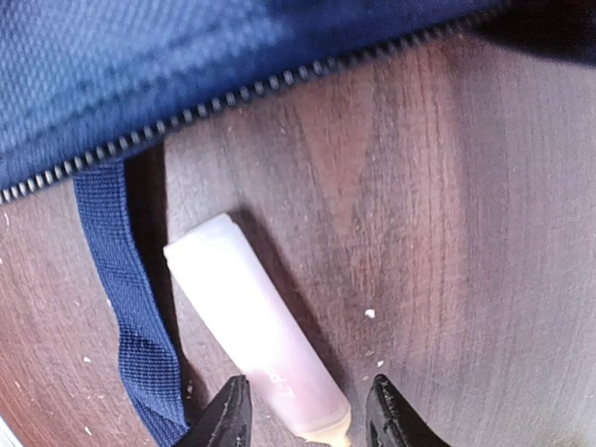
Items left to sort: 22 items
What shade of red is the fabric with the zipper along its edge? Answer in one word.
Blue
Compute the depth of pixel (318,97) in camera coordinates.
Depth: 8.2 centimeters.
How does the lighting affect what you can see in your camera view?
Bright light washes out parts of the view, including the upper end of the pale tube.
Say how far the pale pink-white tube at (251,326) is from the blue strap at (127,307).
It comes to 4.8 centimeters.
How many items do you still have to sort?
I still have 22 items to sort.
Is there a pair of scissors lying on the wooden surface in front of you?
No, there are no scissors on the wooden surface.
How far does the blue strap at (127,307) lie from the point of view of this shot?
Roughly 9.6 centimeters from the viewpoint.
